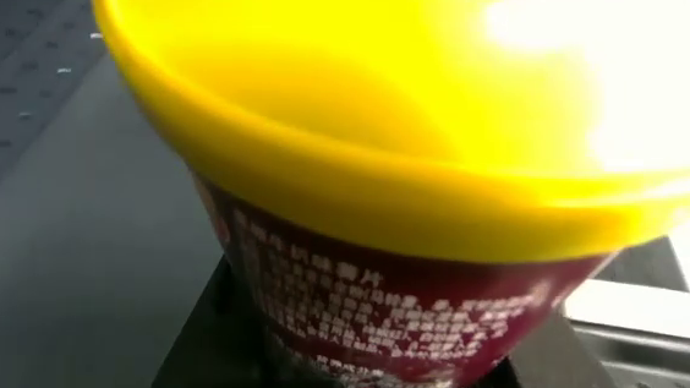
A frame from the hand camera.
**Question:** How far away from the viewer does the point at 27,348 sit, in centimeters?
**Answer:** 20.6cm.

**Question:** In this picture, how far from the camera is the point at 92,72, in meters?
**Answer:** 0.345m.

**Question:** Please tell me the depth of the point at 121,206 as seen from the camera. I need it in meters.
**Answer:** 0.264m.

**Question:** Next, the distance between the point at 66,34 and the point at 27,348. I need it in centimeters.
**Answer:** 23.8cm.

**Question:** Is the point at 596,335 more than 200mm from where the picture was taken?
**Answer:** Yes.

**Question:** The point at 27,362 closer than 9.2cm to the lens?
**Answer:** No.

